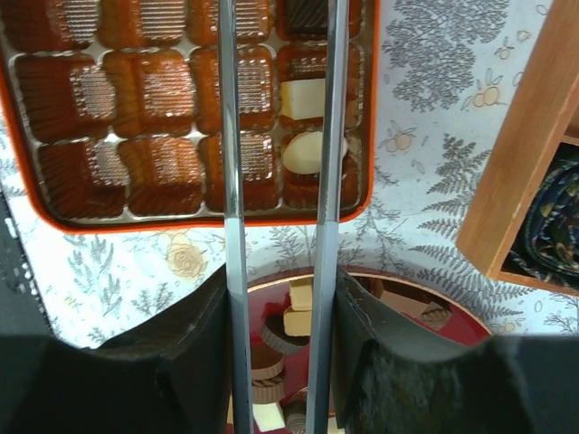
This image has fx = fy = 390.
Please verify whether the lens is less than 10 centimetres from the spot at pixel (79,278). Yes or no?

No.

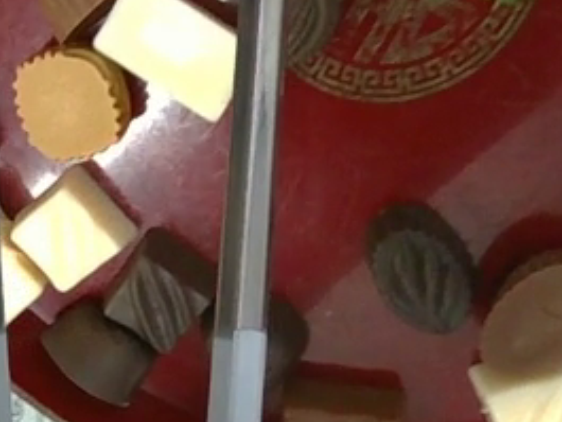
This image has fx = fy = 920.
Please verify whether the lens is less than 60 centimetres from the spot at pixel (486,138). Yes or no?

Yes.

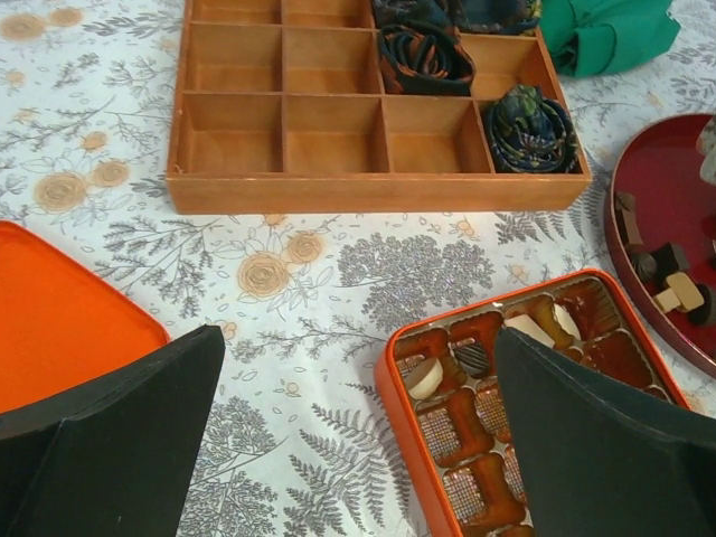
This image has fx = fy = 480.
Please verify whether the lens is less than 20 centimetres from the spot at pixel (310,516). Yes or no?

No.

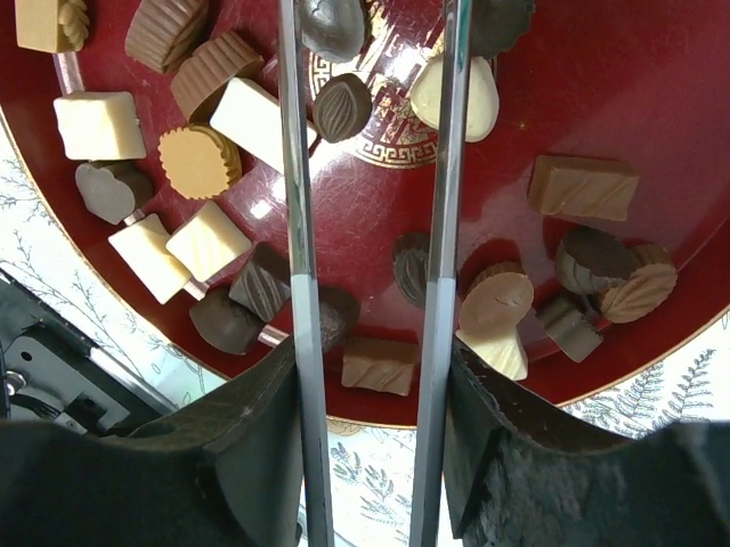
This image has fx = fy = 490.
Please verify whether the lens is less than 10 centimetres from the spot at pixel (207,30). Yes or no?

No.

